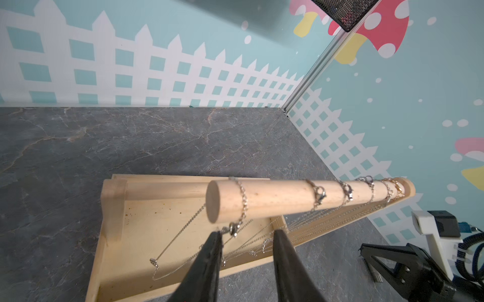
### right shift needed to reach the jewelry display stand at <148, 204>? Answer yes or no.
No

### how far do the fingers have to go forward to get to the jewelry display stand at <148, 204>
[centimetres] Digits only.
14.3

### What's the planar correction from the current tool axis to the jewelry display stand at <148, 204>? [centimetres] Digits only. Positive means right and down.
(-15.5, 11.6)

